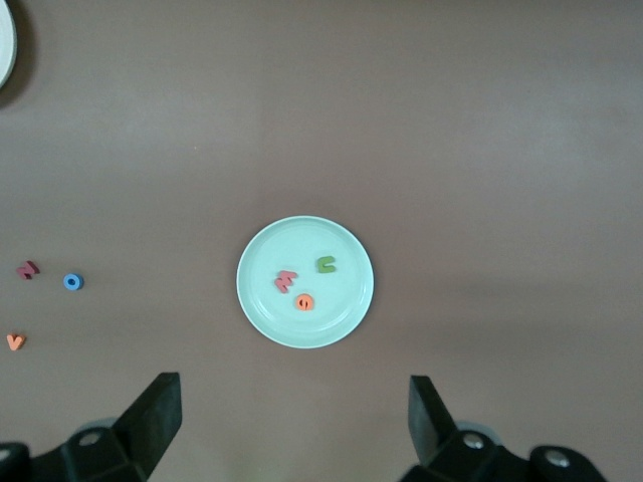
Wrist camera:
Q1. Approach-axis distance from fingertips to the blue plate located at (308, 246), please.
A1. Approx. 41.6 centimetres.

